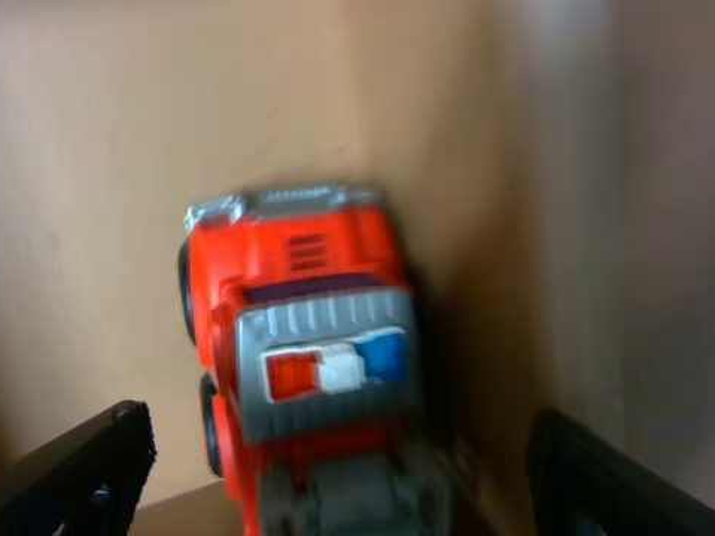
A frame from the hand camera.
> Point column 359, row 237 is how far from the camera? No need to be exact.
About 13 cm.
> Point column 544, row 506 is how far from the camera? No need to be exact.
About 9 cm.
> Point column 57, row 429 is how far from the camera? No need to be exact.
About 15 cm.
